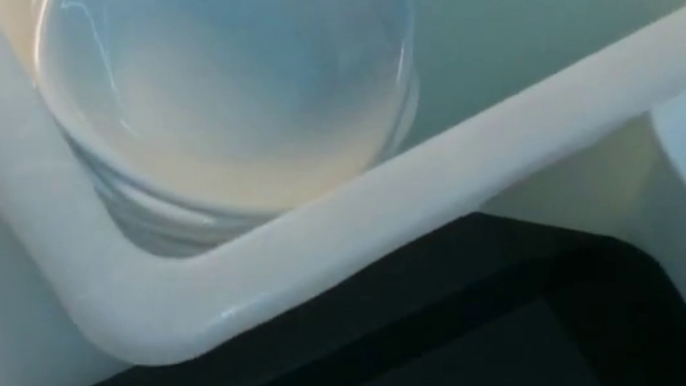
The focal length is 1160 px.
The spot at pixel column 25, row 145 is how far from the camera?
Approximately 297mm.
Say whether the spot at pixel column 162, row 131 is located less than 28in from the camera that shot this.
Yep.
